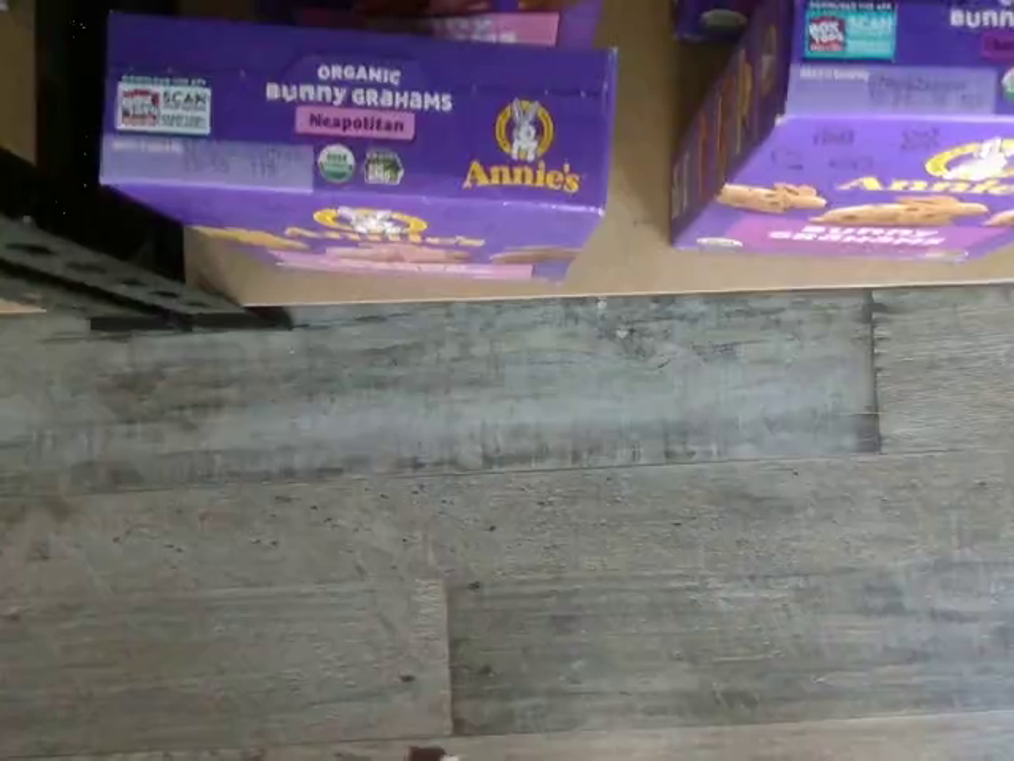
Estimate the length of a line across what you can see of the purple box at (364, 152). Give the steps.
Physical size: about 13.4 cm
Edge pixels: (105, 132), (607, 171)
Size in pixels = sqrt((607 - 105)^2 + (171 - 132)^2) = 504 px
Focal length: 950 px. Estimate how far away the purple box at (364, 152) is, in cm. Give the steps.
Depth = focal length * physical size / size in pixels = 950 * 13.4 / 504 = 25.3 cm
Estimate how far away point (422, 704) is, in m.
0.52
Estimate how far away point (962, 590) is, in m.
0.52
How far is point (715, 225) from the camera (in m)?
0.40
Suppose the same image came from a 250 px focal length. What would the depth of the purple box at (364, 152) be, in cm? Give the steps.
Depth = focal length * physical size / size in pixels = 250 * 13.4 / 504 = 6.6 cm
